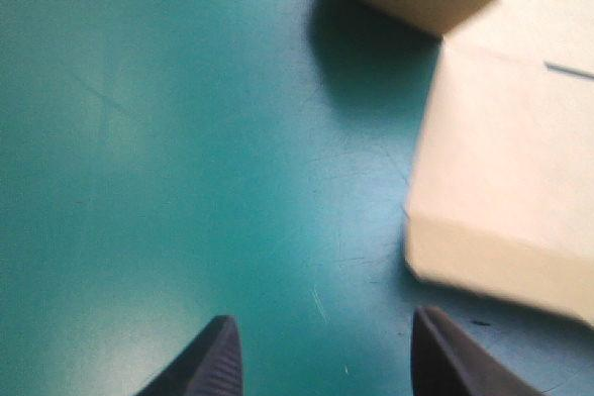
Does the TCP fall short of the box at <535, 182> after 3 inches along its heading? Reply YES or NO.
=> YES
Do you need to move left to be aligned with the box at <535, 182>? Reply YES or NO.
=> NO
